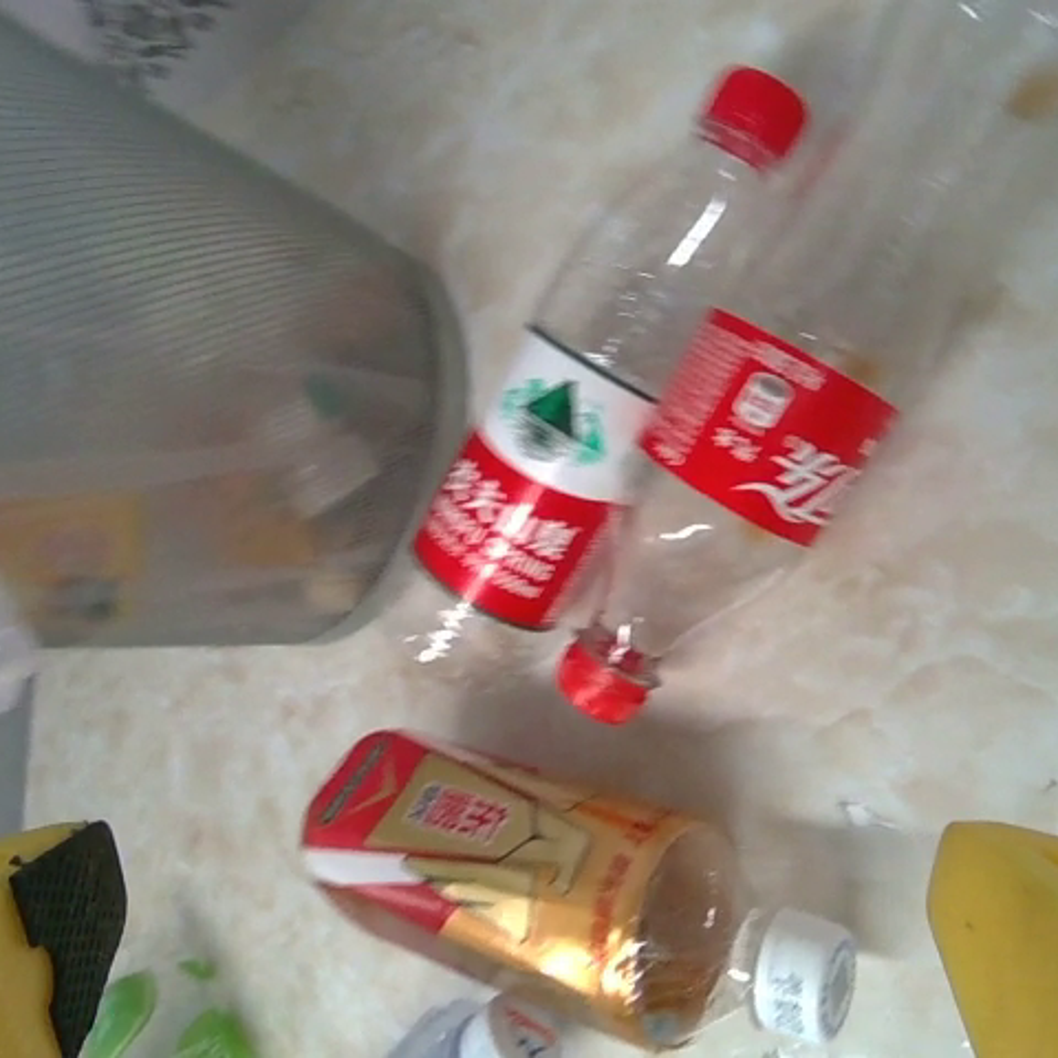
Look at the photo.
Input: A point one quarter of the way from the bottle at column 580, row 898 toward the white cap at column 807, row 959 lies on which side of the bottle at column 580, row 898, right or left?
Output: Right.
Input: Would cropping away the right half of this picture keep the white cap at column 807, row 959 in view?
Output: No.
